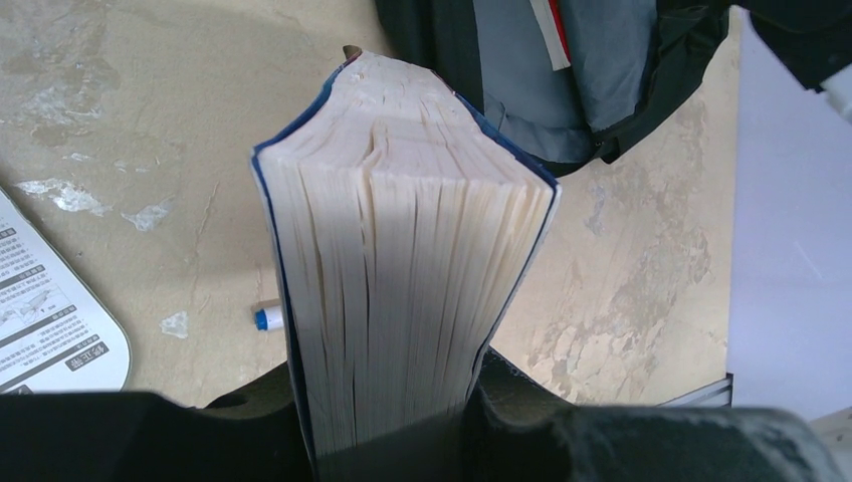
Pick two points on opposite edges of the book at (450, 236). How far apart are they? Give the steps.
Physical size ≈ 4.0 cm
Endpoints: (277, 269), (550, 218)
Size in pixels = √((550 - 277)² + (269 - 218)²) = 278 px
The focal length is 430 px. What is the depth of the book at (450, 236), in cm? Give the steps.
Distance from the camera = focal length × physical size / size in pixels = 430 × 4.0 / 278 = 6.2 cm
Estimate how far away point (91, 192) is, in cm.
24.6
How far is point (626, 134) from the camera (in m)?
0.443
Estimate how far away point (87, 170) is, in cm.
24.4
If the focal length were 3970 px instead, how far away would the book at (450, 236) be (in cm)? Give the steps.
Distance from the camera = focal length × physical size / size in pixels = 3970 × 4.0 / 278 = 57.1 cm
